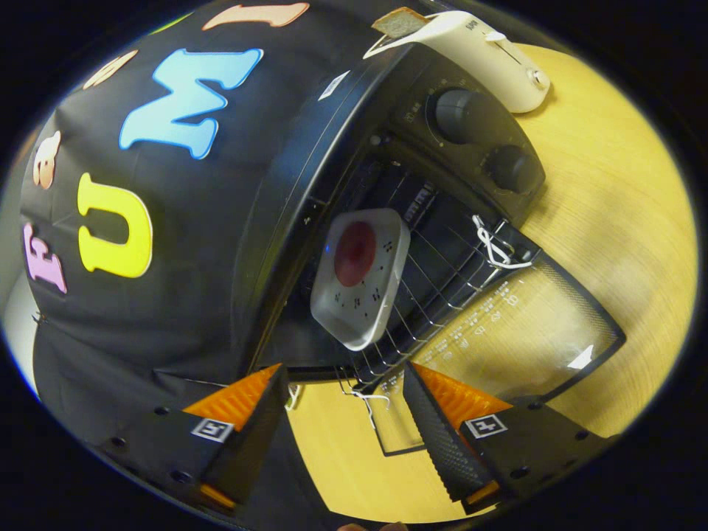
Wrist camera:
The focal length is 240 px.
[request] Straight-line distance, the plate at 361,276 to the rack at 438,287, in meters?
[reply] 0.082
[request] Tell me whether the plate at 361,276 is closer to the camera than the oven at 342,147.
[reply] No
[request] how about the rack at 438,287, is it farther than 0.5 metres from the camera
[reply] No
